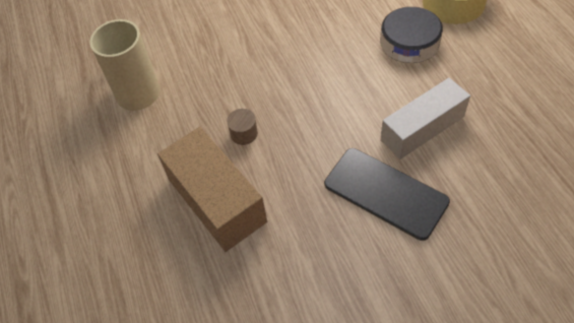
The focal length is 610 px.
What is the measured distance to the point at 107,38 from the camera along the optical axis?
0.81 metres

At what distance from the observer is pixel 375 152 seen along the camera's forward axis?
791 millimetres

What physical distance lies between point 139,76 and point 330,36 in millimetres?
292

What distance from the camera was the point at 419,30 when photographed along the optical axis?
0.85 metres

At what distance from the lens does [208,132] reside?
2.708 feet

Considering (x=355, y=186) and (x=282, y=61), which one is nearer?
(x=355, y=186)

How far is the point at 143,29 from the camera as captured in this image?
94.1cm

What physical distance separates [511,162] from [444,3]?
25.6cm

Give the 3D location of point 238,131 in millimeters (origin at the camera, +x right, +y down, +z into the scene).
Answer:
(-64, -39, 784)

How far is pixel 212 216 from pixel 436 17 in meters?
0.44

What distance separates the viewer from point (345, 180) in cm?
76.2

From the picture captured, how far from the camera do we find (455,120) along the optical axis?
80.2 cm

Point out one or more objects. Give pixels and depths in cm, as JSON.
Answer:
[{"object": "can", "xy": [410, 35], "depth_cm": 85.0}, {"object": "box", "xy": [213, 188], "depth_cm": 70.2}, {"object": "cylinder", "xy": [242, 126], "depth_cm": 78.8}, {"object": "mug", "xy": [125, 66], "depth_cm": 77.8}]

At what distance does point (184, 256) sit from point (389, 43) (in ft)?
1.33

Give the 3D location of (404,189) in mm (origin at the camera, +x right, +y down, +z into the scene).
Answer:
(143, 34, 750)

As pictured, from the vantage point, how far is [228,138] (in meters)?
0.82

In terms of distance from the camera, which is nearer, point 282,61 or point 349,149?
point 349,149
